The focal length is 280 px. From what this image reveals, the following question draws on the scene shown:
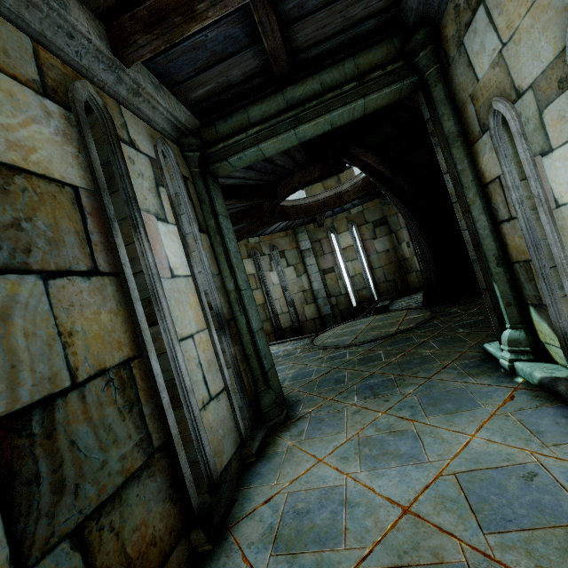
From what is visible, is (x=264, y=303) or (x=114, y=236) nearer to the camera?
(x=114, y=236)

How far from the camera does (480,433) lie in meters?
2.38

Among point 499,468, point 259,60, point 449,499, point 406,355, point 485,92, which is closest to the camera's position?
point 449,499

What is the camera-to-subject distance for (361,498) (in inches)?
82.3

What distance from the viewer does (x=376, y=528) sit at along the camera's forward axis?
1.82m

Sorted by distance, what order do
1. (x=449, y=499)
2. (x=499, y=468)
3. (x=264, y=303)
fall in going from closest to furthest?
(x=449, y=499) → (x=499, y=468) → (x=264, y=303)

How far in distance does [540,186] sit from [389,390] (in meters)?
2.67

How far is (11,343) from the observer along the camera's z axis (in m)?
1.34

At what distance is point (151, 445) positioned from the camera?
1.91 meters

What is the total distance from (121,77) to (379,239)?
10.6m

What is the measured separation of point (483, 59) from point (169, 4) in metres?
2.76

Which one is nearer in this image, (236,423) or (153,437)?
(153,437)

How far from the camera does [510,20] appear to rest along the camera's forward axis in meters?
2.09

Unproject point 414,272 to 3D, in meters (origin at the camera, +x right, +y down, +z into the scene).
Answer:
(5.41, -0.46, 11.73)

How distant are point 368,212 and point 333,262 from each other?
2.51m

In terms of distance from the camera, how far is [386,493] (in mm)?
2068

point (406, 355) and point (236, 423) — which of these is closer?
point (236, 423)

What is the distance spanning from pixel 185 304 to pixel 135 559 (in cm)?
179

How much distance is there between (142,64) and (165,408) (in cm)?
346

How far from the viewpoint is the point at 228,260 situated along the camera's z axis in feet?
13.1

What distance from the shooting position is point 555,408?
2402 millimetres

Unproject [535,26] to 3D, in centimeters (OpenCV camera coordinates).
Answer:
(169, -173, 191)

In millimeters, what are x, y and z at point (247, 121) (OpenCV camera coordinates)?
(-492, -2176, 3795)
